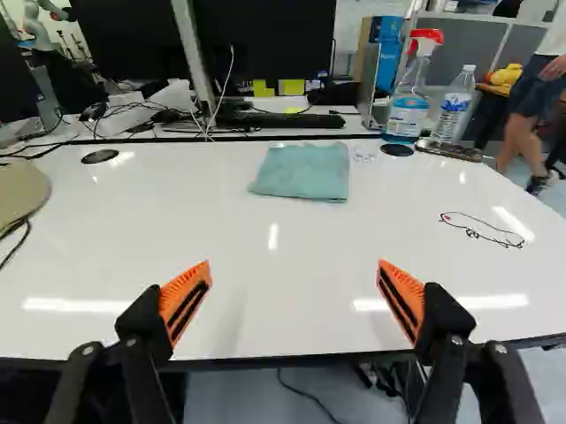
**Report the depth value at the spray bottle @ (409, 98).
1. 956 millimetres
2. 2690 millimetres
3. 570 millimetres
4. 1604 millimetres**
3

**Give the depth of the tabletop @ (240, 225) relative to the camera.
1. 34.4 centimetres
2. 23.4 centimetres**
1

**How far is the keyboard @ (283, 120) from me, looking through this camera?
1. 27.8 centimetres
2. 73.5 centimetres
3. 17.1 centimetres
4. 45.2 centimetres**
2

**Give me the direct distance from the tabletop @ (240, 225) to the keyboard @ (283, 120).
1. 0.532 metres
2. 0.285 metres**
1

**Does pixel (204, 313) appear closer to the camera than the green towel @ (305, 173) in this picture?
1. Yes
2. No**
1

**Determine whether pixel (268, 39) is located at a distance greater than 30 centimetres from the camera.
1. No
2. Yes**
2

